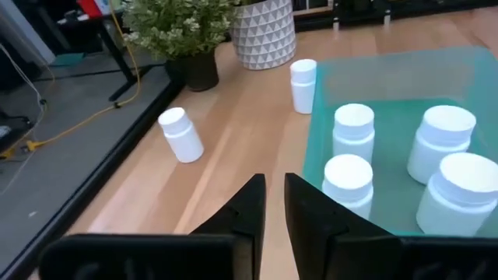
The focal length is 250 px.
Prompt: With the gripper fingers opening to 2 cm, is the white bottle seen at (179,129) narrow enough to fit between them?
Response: No.

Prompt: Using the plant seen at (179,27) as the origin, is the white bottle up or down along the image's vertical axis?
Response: Down.

